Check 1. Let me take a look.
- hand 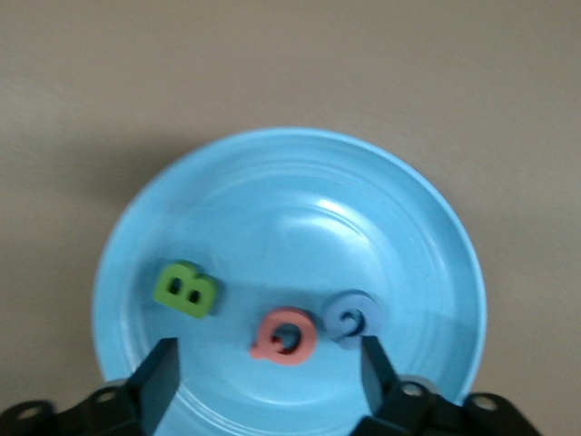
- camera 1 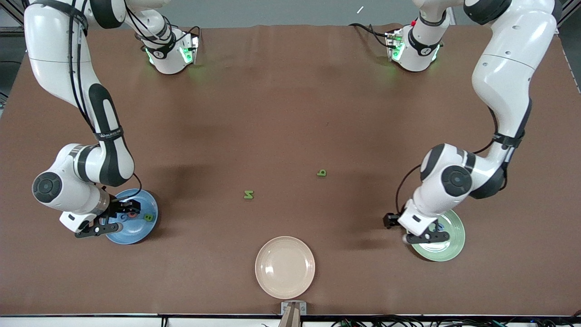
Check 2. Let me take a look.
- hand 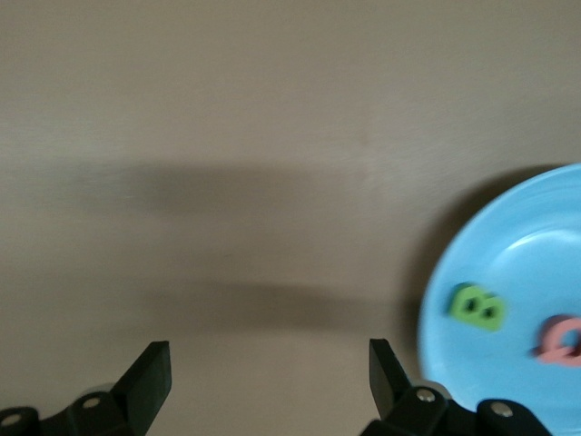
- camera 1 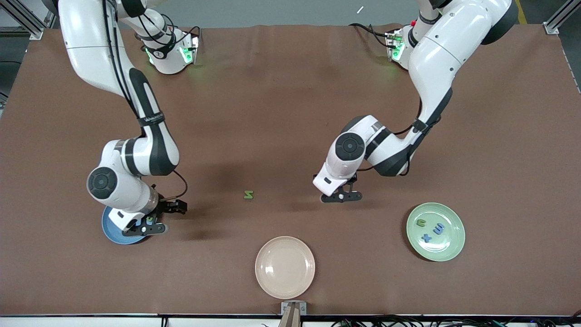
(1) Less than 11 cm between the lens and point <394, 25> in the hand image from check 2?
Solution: No
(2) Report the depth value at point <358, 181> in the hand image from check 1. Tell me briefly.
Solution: Approximately 18.1 cm.
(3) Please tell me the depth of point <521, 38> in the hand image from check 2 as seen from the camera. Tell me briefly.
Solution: About 20.9 cm.
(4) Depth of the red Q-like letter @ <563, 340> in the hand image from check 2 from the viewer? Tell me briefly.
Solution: Close to 22.1 cm.
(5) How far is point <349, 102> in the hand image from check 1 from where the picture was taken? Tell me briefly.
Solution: 18.8 cm from the camera.
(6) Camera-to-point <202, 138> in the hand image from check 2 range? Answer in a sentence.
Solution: Point <202, 138> in the hand image from check 2 sits about 22.2 cm away.
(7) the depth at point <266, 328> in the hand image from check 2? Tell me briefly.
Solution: Around 23.4 cm.
